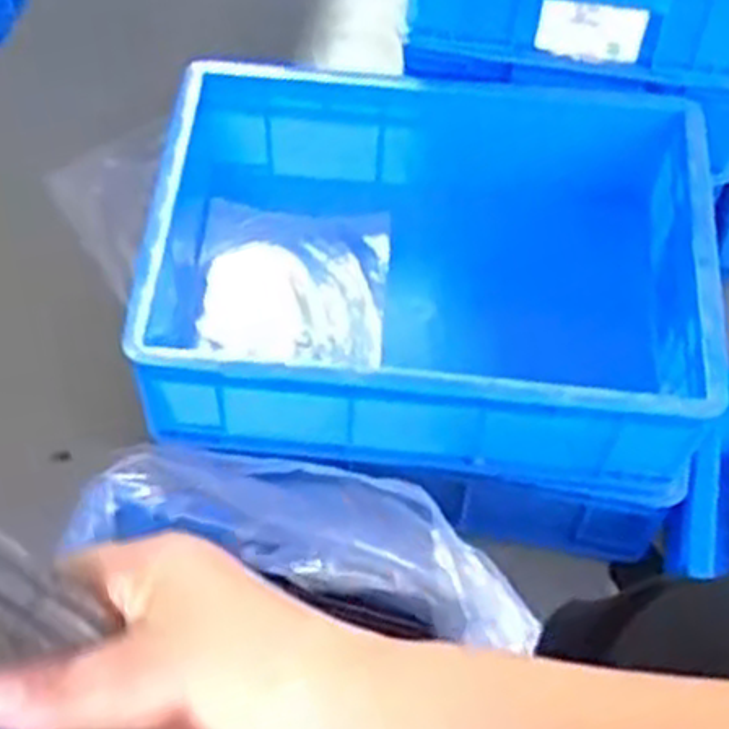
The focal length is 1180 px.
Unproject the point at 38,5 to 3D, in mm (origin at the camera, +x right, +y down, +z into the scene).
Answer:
(-425, -460, 1585)

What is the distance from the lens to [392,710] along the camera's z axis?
34.6cm

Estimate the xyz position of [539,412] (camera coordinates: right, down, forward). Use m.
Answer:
(0.121, 0.035, 0.827)

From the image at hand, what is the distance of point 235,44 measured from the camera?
63.10 inches

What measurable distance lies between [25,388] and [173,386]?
0.99 metres

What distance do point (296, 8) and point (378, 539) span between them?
960mm

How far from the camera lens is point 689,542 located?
90.1cm

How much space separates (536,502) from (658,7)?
1.333 ft

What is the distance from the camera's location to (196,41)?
1.61m

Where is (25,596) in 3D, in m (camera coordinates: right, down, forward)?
(-0.101, 0.069, 0.342)

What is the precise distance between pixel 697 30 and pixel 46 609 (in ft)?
2.69

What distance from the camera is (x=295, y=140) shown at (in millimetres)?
1038

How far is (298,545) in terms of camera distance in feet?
2.68

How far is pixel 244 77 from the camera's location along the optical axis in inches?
39.35

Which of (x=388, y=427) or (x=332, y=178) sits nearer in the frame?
(x=388, y=427)

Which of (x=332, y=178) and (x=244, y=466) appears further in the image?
(x=332, y=178)

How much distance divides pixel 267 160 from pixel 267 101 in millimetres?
56

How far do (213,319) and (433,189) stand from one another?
0.23 metres

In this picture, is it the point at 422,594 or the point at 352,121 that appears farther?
the point at 352,121

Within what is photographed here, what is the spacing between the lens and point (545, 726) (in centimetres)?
33.9

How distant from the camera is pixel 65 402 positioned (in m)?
1.77
